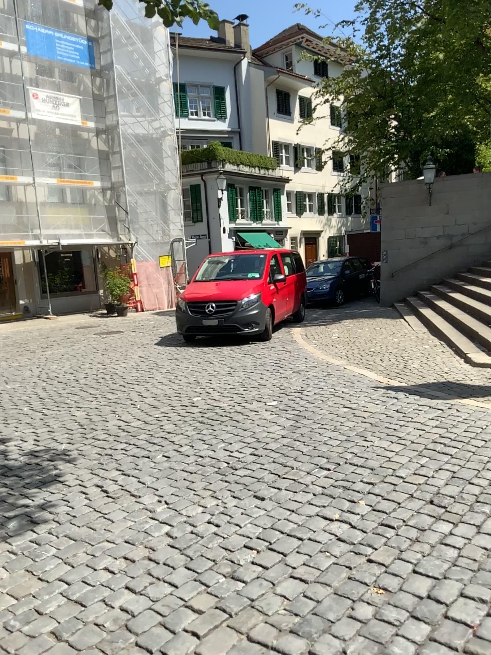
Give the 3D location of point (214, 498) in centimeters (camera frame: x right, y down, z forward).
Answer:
(-21, 113, 350)

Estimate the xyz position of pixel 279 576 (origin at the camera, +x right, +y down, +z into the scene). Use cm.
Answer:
(16, 121, 260)

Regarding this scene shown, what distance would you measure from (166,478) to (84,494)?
1.86 feet

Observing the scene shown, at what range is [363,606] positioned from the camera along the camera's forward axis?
2.33 metres

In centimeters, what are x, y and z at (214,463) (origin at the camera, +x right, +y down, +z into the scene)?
(-24, 105, 409)

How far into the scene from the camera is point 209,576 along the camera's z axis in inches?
103

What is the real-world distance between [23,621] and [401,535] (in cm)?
193

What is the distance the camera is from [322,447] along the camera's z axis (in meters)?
4.26

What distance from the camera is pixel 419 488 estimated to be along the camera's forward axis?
3.51 m

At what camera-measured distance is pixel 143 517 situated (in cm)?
331

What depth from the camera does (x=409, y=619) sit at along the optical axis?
7.29 ft

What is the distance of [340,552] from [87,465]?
216 centimetres

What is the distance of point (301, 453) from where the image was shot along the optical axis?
4.19 m

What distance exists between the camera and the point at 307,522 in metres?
3.14

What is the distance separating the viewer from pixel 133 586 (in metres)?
2.59
